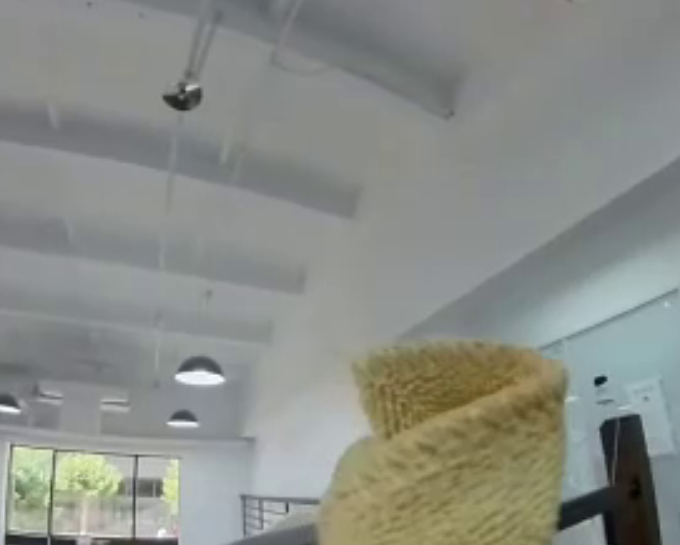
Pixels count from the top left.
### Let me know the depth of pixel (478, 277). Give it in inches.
Maybe 83.0 in.

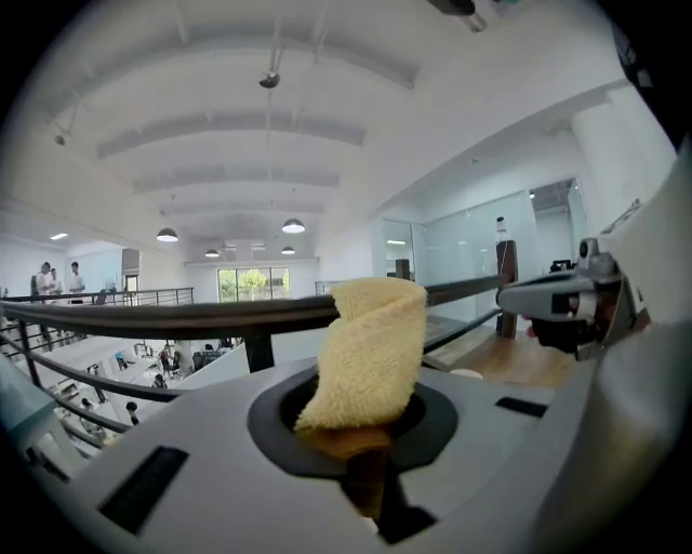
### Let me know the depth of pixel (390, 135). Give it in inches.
Maybe 77.4 in.

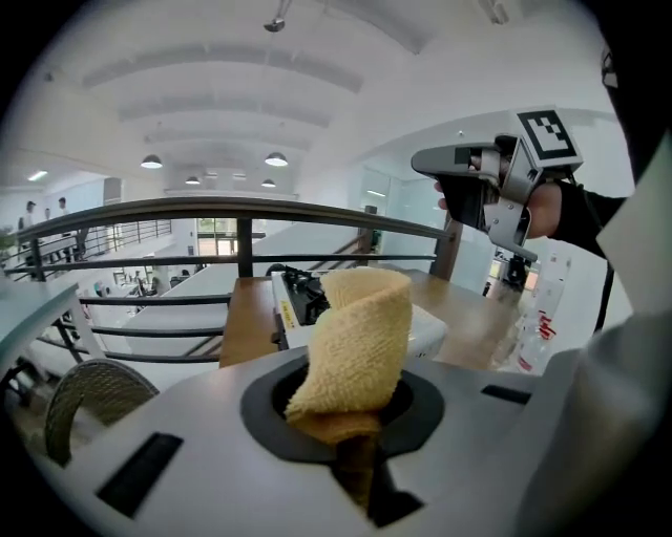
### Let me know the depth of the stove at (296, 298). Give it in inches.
Maybe 11.1 in.

